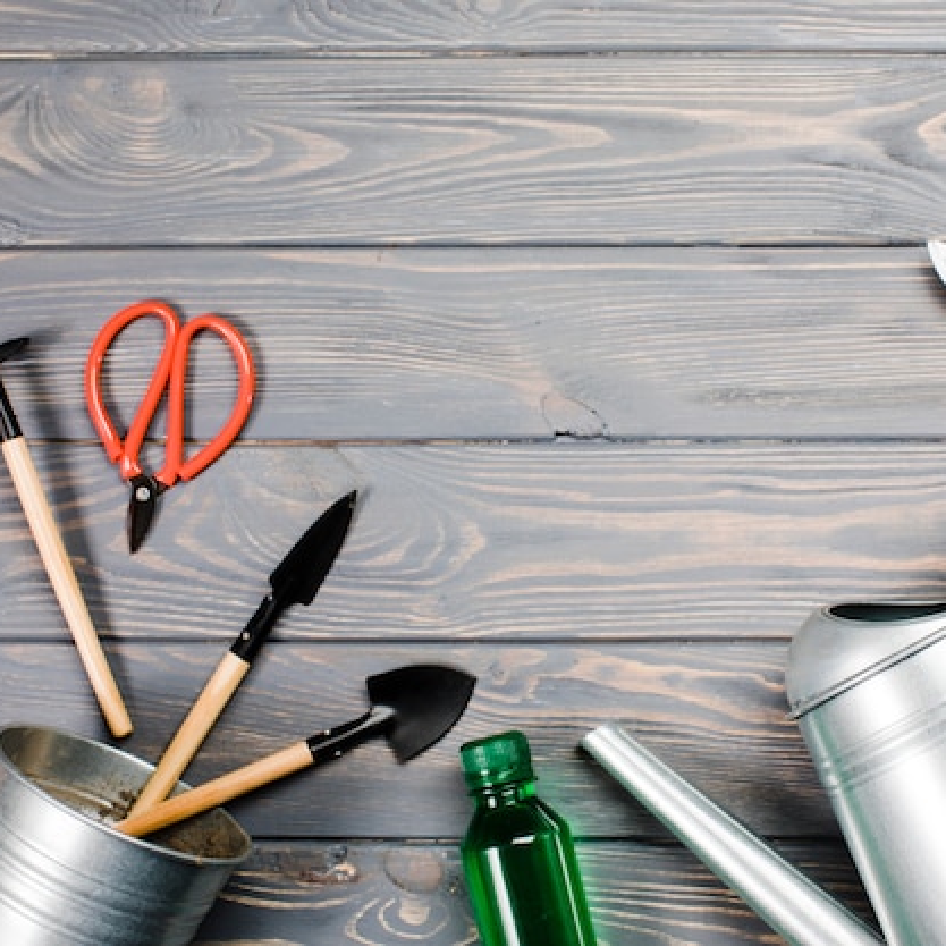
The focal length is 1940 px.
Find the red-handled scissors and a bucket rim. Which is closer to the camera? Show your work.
Red-handled scissors: at (173, 409), depth ≈ 96.8 cm
Bucket rim: at (105, 824), depth ≈ 85.5 cm
Depths: 85.5 < 96.8
Closer: bucket rim
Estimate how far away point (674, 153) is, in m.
0.996
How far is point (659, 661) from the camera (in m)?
0.960
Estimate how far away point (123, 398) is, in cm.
98.6
